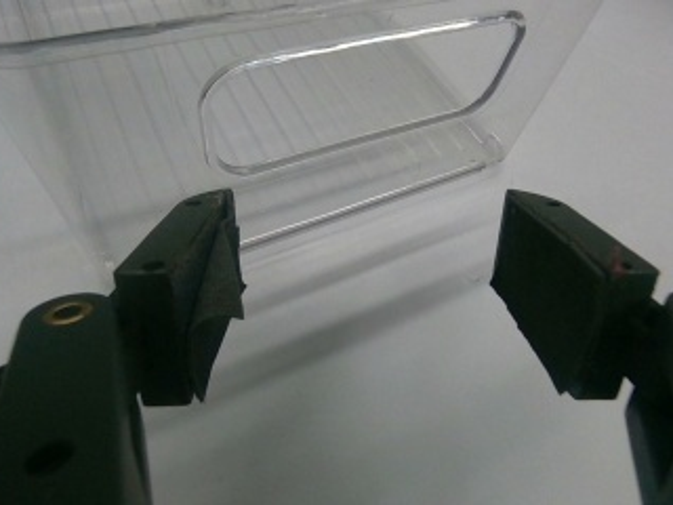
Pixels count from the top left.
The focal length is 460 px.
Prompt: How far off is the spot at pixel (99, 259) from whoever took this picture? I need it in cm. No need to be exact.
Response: Estimated at 14 cm.

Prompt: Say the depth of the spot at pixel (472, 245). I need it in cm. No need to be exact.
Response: Depth: 16 cm.

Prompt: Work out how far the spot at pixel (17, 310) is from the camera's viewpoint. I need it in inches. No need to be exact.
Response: The depth is 5 in.

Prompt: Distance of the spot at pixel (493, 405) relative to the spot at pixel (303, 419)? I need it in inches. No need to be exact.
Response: I'd say 2 in.

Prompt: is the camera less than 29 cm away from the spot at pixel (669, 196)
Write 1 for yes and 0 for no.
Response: 1

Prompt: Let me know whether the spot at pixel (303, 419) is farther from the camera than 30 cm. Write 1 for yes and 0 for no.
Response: 0

